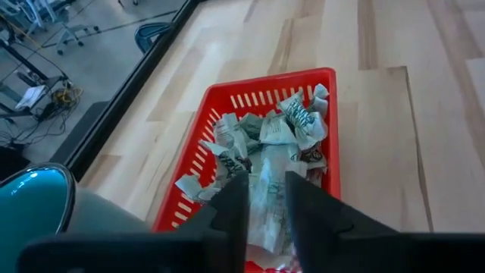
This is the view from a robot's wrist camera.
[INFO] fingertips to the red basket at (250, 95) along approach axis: 13 cm
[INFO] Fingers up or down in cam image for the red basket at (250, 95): up
